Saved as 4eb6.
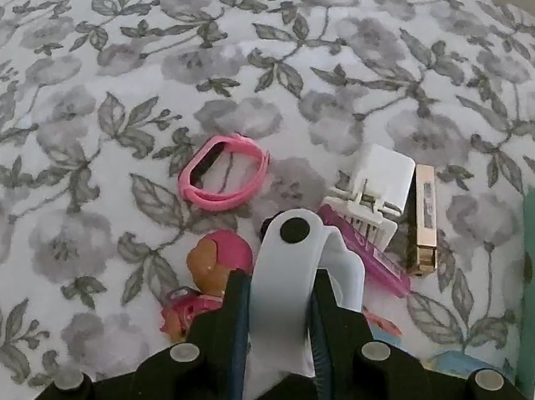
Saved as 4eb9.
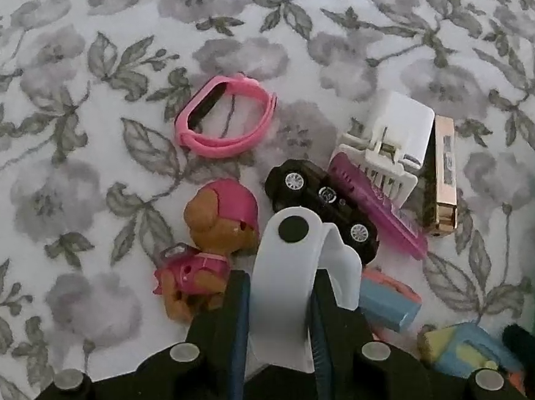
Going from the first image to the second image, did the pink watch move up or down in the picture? up
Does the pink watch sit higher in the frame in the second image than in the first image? yes
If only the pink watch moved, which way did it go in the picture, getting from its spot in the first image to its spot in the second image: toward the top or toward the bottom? toward the top
